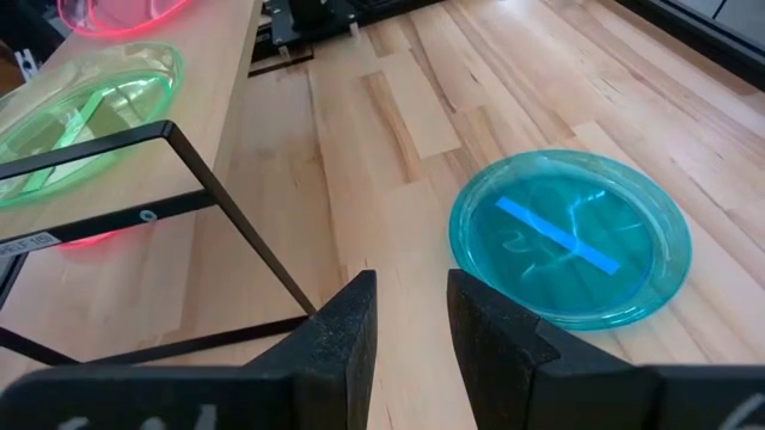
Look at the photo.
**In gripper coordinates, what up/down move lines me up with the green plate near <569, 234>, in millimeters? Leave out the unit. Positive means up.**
-57

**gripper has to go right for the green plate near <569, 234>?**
Yes.

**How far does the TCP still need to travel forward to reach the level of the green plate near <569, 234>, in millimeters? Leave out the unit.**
166

